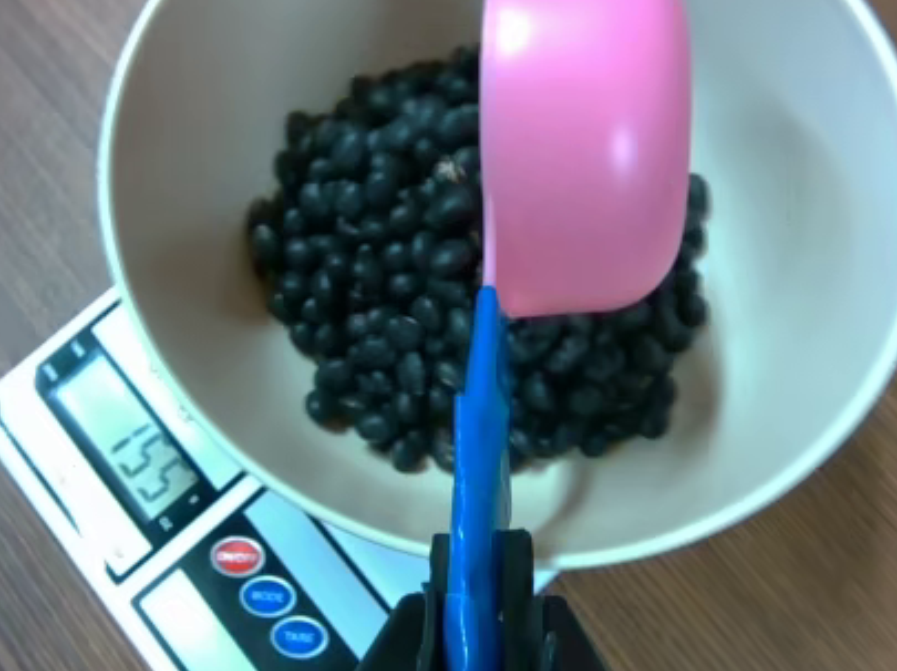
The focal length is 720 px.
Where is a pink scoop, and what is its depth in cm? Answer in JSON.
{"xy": [588, 74], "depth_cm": 11.3}
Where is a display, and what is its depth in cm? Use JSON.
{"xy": [133, 446], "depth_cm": 21.0}
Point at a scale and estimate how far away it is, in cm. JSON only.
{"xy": [246, 594], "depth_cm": 20.0}
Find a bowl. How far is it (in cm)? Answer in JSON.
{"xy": [253, 40], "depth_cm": 17.4}
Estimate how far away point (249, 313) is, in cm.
18.1
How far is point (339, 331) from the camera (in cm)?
18.5
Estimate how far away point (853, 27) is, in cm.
15.6
